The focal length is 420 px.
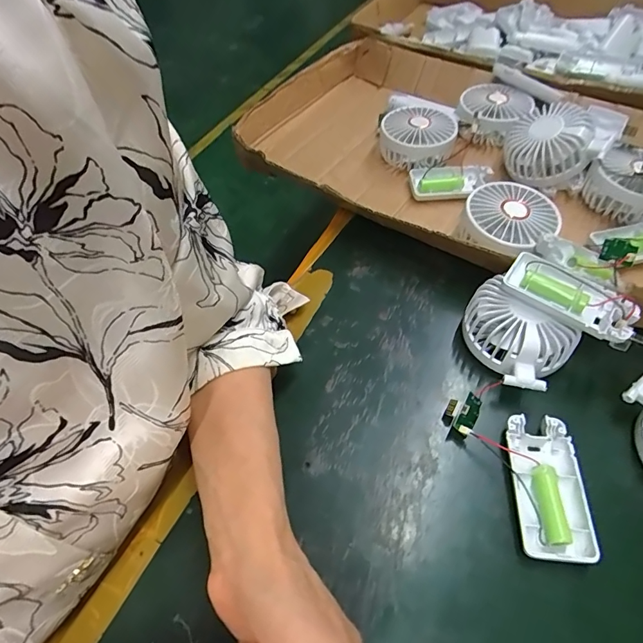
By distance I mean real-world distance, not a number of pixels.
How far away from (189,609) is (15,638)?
0.09m

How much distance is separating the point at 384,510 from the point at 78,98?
286mm

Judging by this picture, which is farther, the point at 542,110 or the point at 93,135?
the point at 542,110

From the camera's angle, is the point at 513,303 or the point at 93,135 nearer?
the point at 93,135

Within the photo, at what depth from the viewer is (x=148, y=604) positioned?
10.45 inches

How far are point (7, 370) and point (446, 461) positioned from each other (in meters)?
0.27

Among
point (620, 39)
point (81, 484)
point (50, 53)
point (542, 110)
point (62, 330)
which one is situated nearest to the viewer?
point (50, 53)

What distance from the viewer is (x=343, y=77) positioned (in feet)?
2.11

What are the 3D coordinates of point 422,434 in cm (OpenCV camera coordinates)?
(7.7, 8.7, 32.4)

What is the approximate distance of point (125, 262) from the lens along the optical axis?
0.628ft

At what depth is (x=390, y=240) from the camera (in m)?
0.46

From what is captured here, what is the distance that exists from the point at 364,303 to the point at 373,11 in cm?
62.7

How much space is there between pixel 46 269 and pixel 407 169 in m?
0.43

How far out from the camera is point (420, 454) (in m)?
0.32

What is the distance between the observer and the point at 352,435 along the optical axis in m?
0.33

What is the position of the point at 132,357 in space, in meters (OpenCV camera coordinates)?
(-0.095, 0.018, 0.215)

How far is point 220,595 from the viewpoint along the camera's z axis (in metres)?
0.22

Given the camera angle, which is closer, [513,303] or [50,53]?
[50,53]

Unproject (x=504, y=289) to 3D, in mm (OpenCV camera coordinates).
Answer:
(146, -25, 338)

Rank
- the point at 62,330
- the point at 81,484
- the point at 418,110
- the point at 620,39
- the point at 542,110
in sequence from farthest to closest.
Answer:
the point at 620,39
the point at 418,110
the point at 542,110
the point at 81,484
the point at 62,330

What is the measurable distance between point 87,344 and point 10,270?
0.170 ft

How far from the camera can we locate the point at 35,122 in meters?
0.15

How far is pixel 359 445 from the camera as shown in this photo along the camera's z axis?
1.054 ft
